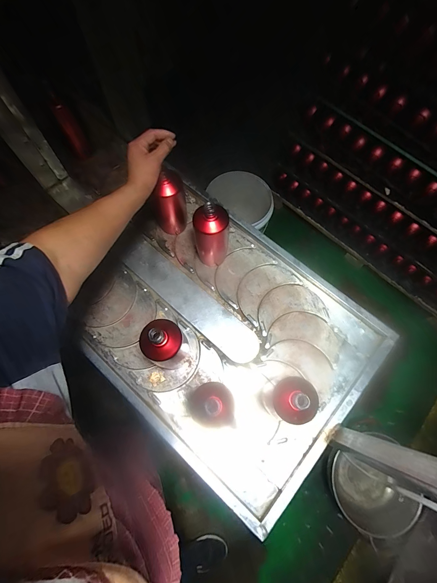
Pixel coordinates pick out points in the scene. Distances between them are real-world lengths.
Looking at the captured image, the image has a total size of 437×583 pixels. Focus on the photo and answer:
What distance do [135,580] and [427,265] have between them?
1.44 metres

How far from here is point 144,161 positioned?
494mm

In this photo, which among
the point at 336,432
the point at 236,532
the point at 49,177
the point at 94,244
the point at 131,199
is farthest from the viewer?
the point at 236,532

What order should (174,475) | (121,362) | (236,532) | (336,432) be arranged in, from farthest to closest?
(174,475)
(236,532)
(121,362)
(336,432)

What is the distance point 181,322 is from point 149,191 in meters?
0.32

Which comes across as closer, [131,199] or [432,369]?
[131,199]

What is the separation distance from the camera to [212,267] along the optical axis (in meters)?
0.74

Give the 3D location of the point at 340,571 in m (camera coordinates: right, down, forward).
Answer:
(0.487, 1.116, 1.054)

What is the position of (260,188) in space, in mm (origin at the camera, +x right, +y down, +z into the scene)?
(199, -477, 1287)

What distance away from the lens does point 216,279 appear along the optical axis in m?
0.73

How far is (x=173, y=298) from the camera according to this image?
27.26 inches

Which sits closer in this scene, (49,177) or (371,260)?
(49,177)

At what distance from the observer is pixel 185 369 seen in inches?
25.50

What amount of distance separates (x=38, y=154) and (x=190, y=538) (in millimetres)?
1391

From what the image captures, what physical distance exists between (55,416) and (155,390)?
38.7 cm

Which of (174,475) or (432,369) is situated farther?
(432,369)

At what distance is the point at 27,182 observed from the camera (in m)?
0.76

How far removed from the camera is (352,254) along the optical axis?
4.737ft

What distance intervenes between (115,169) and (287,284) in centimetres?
62.2

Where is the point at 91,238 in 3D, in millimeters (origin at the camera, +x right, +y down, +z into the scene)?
(-192, -80, 422)

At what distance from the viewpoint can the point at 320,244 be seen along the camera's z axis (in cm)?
148.5

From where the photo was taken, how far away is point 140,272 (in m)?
0.72

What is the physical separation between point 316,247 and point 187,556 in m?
1.49
